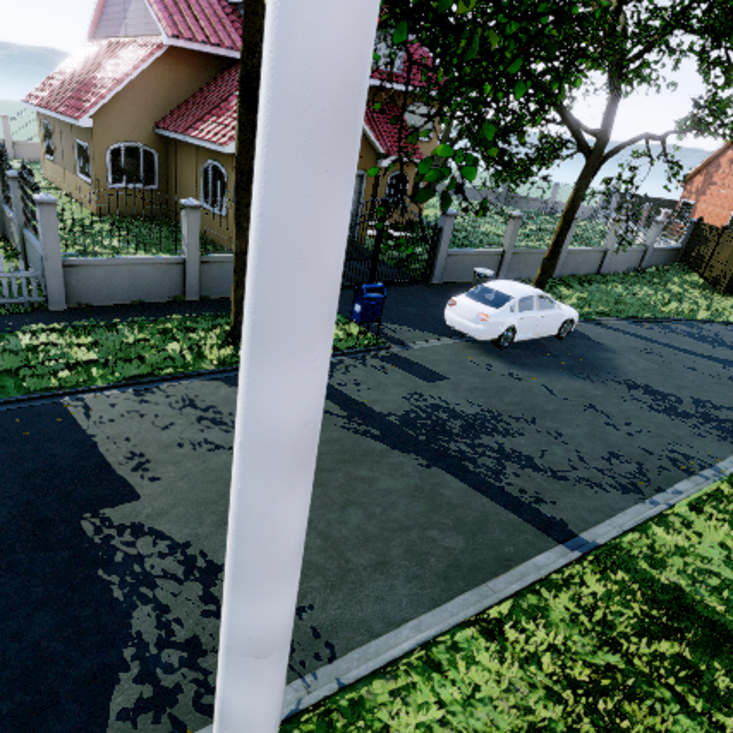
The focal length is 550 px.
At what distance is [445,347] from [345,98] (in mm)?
13819

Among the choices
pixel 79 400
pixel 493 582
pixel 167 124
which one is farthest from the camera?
pixel 167 124

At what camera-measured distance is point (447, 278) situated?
21.0m

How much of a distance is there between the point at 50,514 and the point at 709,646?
8.11 metres

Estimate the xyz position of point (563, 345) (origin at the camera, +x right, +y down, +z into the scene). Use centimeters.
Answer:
(558, -47, 1657)

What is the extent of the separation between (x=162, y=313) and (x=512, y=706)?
11425mm

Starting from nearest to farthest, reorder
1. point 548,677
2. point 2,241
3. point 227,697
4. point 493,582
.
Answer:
1. point 227,697
2. point 548,677
3. point 493,582
4. point 2,241

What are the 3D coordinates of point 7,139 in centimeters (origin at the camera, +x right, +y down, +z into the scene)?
(-2115, -1315, 3213)

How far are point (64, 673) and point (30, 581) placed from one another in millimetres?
1339

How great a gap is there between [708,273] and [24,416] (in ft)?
99.2

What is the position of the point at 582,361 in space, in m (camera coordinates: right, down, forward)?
(5.75, -0.03, 15.54)

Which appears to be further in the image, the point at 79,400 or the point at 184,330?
the point at 184,330

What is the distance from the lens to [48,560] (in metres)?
5.79

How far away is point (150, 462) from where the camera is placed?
25.8 feet

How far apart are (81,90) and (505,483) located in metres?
22.9

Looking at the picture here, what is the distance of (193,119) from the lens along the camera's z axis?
20594mm

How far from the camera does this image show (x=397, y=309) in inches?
665

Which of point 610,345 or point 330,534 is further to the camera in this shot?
point 610,345

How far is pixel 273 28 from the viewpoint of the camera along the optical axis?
3.72 feet

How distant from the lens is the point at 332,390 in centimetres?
1125

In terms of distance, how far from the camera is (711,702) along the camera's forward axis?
18.5 feet

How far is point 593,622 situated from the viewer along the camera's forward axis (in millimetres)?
6514

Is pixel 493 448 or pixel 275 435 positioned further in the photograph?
pixel 493 448
